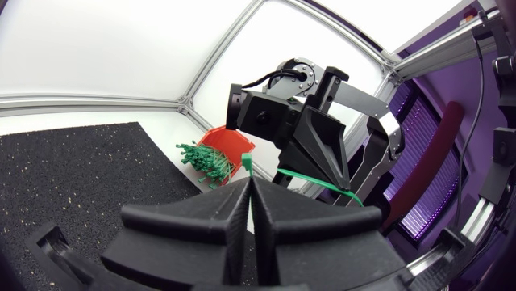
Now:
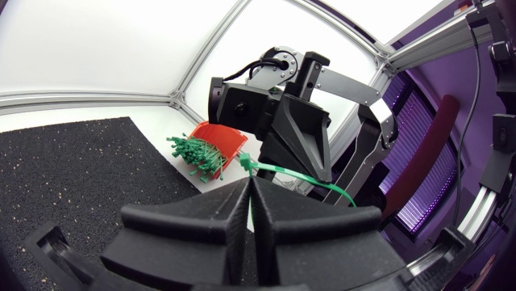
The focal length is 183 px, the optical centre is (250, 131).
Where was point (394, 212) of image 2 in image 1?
[398, 219]
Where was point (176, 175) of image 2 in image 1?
[184, 181]
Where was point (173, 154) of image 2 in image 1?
[182, 161]
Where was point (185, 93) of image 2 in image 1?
[193, 99]
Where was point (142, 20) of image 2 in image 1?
[152, 26]
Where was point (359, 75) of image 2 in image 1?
[365, 84]
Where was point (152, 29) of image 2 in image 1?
[162, 35]
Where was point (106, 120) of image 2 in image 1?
[114, 125]
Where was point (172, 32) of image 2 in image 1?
[181, 39]
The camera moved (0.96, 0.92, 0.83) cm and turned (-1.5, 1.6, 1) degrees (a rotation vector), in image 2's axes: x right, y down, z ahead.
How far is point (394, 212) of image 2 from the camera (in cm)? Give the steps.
Same point in image 1: (398, 219)
Lens distortion: too large to triangulate
Estimated depth ≈ 125.0 cm
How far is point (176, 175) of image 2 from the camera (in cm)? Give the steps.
Same point in image 1: (184, 181)
Lens distortion: too large to triangulate
Estimated depth ≈ 44.3 cm
